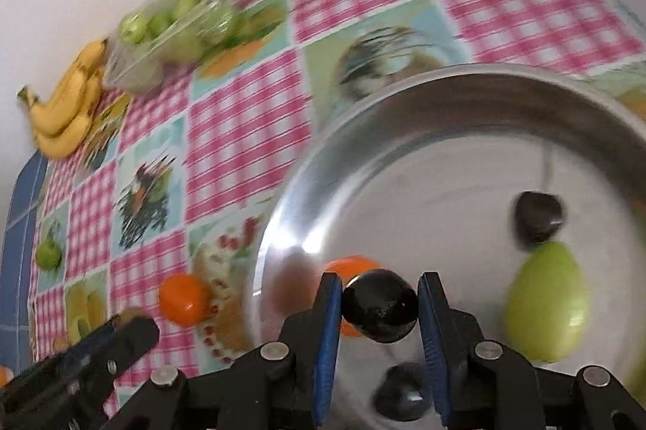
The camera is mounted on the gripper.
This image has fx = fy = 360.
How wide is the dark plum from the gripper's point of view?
0.027 metres.
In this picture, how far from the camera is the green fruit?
0.131 metres.
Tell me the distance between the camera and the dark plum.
0.113 metres.
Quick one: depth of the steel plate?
0.203 metres.
